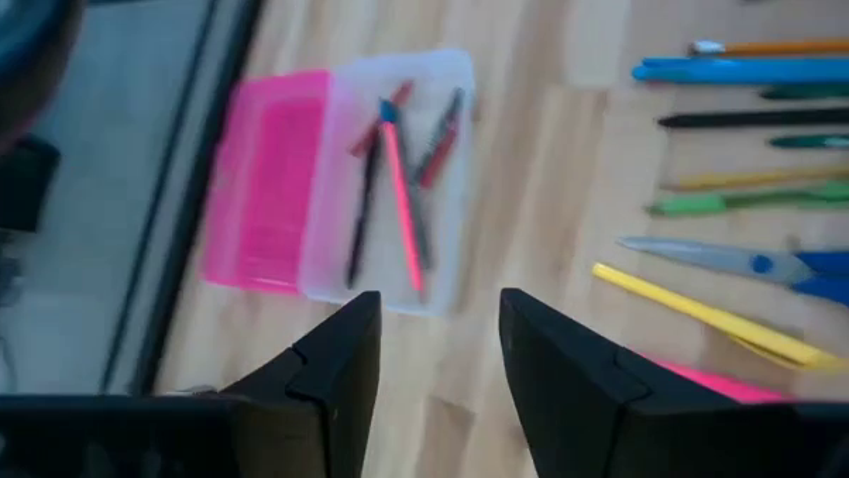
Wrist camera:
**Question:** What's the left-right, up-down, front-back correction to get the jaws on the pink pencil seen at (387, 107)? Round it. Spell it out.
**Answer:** Two centimetres left, two centimetres up, thirty-three centimetres forward

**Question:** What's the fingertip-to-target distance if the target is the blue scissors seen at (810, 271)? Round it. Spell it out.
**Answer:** Twenty-eight centimetres

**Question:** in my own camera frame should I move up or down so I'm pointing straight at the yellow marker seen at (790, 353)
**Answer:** Down

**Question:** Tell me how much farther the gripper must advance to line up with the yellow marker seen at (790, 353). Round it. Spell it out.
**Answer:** Twelve centimetres

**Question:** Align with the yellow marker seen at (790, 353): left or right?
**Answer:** Right

